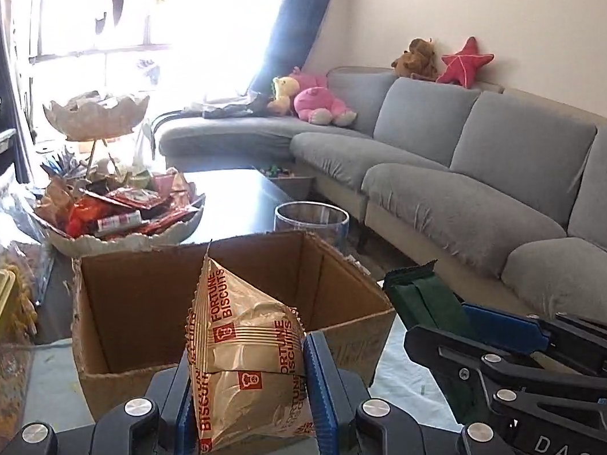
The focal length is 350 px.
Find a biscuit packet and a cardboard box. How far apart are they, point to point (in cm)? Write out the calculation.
Biscuit packet: at (246, 337), depth ≈ 10.1 cm
Cardboard box: at (131, 298), depth ≈ 31.9 cm
Offset across the image ≈ 11.7 cm
Depth offset = 31.9 - 10.1 = 21.8 cm
Total distance = sqrt(offset across the image^2 + depth offset^2) = sqrt(11.7^2 + 21.8^2) = 24.7 cm
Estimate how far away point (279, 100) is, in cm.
238.2
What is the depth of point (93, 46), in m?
3.204
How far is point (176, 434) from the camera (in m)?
0.072
